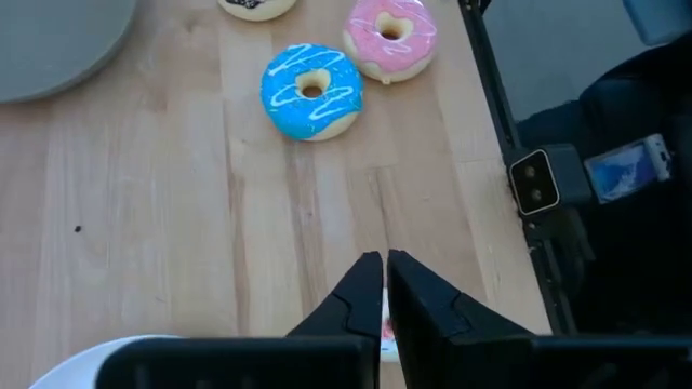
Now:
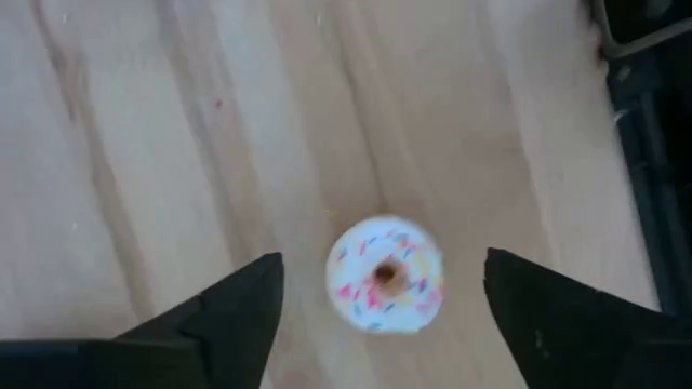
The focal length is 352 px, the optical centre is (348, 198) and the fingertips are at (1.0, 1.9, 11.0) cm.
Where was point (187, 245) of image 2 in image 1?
[277, 293]
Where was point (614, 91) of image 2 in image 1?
[527, 235]
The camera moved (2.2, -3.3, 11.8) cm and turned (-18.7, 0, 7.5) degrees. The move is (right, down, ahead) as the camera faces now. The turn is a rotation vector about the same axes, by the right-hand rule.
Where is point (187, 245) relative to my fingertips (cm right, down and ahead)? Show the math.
In image 1: (277, 293)
Lens distortion: small
Corrected for the turn = (277, 293) rotated by (18.7, 0, -7.5) degrees = (285, 184)
Disparity in x = 285 − 187 = 98 px
Pixels from centre = 285 − 348 = -63 px
Depth = (focal length × move right − pixels from centre × move ahead) ÷ disparity = (352 × 2.2 − (-63) × 11.8) ÷ 98 = (774.4 − (-743.4)) ÷ 98 = 1517.8 ÷ 98 = 15.5 cm
Right of the camera = (x − centre x) × depth ÷ focal length = (187 − 348) × 15.5 ÷ 352 = -7.1 cm
Down from the camera = (y − centre y) × depth ÷ focal length = (245 − 198) × 15.5 ÷ 352 = 2.1 cm
Offset = (right, down, depth) − fingertips = (-7.1, 2.1, 15.5) − (1.0, 1.9, 11.0) = (-8.1, 0.2, 4.5) cm
Between the fingers? no
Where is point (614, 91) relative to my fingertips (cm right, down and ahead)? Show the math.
In image 1: (527, 235)
Lens distortion: small
Corrected for the turn = (527, 235) rotated by (18.7, 0, -7.5) degrees = (528, 94)
Disparity in x = 528 − 614 = -86 px
Pixels from centre = 528 − 348 = 180 px
Depth = (focal length × move right − pixels from centre × move ahead) ÷ disparity = (352 × 2.2 − 180 × 11.8) ÷ (-86) = (774.4 − 2124) ÷ (-86) = -1349.6 ÷ (-86) = 15.7 cm
Right of the camera ≈ 12.1 cm
Down from the camera ≈ -4.8 cm
Offset = (right, down, depth) − fingertips = (12.1, -4.8, 15.7) − (1.0, 1.9, 11.0) = (11.1, -6.7, 4.7) cm
Between the fingers? no
